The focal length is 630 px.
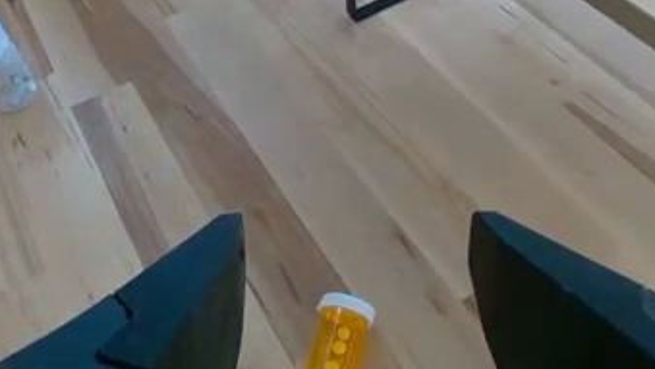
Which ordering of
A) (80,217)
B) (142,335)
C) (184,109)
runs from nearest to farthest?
(142,335) < (80,217) < (184,109)

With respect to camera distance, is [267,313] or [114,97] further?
[114,97]

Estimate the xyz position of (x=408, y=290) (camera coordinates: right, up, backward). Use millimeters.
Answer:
(41, -54, -330)

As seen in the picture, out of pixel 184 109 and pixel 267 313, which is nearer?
pixel 267 313

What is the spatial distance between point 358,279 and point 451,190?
0.252ft

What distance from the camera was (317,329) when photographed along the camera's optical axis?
1.017 feet

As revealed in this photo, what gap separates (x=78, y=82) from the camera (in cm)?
43.4

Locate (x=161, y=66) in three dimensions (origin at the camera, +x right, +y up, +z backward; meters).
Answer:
(-0.118, 0.084, -0.438)

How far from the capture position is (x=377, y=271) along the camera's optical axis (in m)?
0.337

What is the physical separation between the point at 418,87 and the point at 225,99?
12.8cm

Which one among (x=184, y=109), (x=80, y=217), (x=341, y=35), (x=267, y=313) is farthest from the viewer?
(x=341, y=35)

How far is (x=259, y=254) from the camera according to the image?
34.7cm

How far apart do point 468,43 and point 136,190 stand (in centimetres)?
24.3

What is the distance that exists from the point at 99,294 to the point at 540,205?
24.6 cm

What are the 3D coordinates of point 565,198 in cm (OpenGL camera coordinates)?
(13.3, -0.7, -35.7)

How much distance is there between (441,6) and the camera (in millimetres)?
457

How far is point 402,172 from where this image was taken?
14.67 inches

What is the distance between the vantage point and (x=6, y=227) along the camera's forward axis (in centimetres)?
36.7

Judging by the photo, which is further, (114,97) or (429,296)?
(114,97)

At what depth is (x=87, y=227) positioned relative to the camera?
36.4 cm

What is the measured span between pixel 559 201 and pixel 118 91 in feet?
0.956

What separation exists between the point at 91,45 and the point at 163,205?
165 mm

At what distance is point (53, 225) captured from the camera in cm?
36.6
